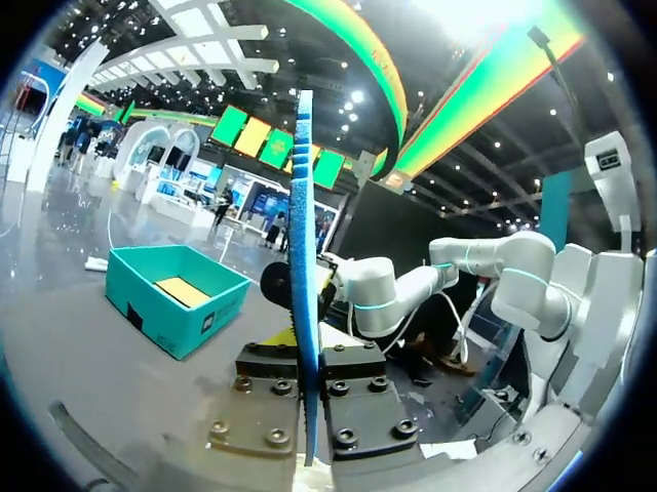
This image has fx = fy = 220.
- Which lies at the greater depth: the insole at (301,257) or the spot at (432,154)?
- the spot at (432,154)
